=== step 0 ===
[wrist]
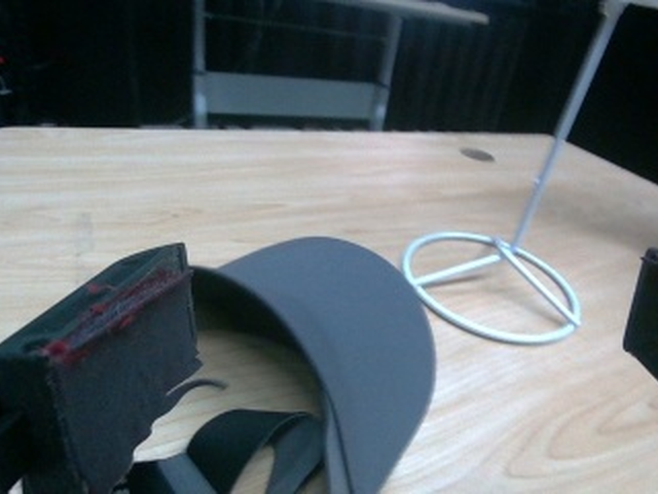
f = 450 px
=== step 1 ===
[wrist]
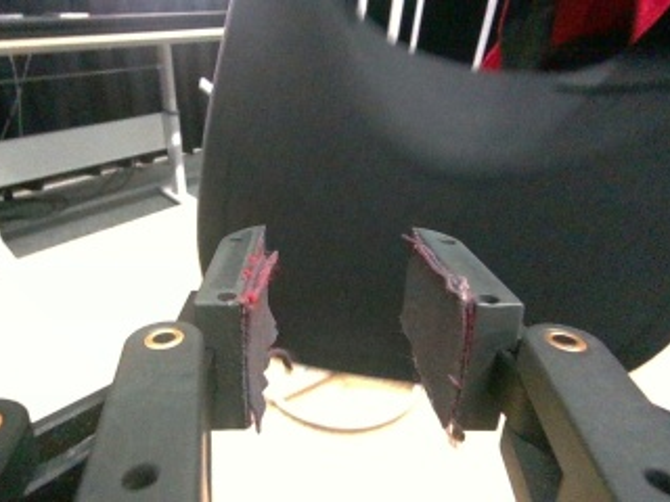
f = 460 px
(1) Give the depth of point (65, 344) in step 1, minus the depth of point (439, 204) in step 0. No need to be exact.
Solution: -0.09 m.
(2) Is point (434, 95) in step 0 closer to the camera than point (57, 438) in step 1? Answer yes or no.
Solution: No.
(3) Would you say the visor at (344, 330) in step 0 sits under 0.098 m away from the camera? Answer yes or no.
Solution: No.
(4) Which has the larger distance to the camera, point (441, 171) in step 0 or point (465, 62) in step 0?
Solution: Point (465, 62) in step 0.
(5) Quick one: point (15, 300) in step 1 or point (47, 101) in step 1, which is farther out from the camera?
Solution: Point (47, 101) in step 1.
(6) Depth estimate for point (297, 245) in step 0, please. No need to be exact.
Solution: 0.29 m.
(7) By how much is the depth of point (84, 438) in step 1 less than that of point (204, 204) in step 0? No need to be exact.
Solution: 0.33 m.
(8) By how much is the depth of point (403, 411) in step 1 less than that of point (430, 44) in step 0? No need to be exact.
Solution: 1.98 m.
